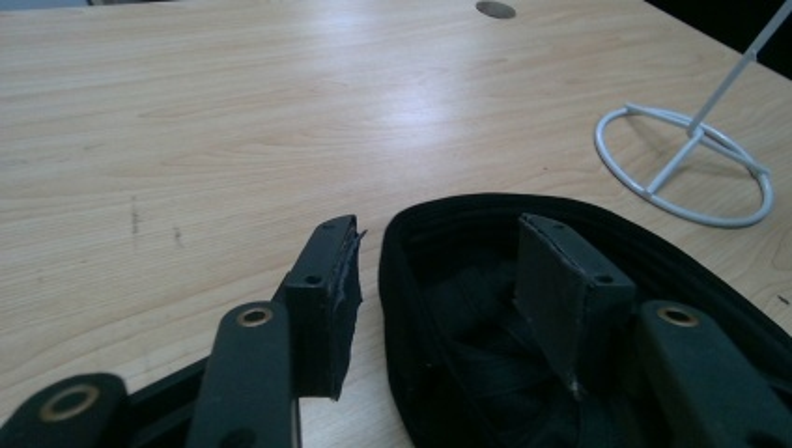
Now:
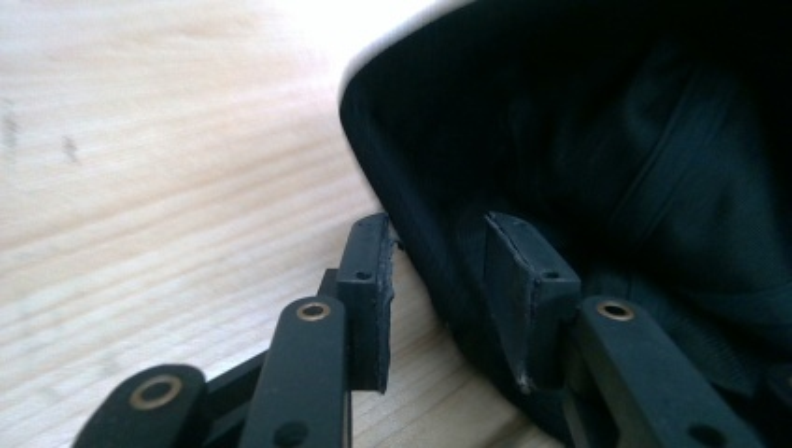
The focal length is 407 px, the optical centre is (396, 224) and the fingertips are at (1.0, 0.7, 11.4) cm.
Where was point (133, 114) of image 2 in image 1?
[224, 209]
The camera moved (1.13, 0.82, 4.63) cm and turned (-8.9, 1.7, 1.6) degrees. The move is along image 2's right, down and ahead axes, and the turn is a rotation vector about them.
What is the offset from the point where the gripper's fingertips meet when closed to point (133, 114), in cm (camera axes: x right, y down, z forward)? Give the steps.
Match in image 1: (224, 209)
Lens distortion: small
With the camera's turn undone = (224, 209) rotated by (8.9, -1.7, -1.6) degrees = (205, 149)
Disparity in x = 205 - 133 = 72 px
Pixels from centre = 205 - 396 = -191 px
Depth = (focal length * move right - pixels from centre * move ahead) / disparity = (407 * 1.13 - (-191) * 4.63) / 72 = (459.91 - (-884.33)) / 72 = 1344.24 / 72 = 18.7 cm
Right of the camera = (x - centre x) * depth / focal length = (133 - 396) * 18.7 / 407 = -12.1 cm
Down from the camera = (y - centre y) * depth / focal length = (114 - 224) * 18.7 / 407 = -5.1 cm
Offset = (right, down, depth) - fingertips = (-12.1, -5.1, 18.7) - (1.0, 0.7, 11.4) = (-13.1, -5.8, 7.3) cm
Between the fingers? no
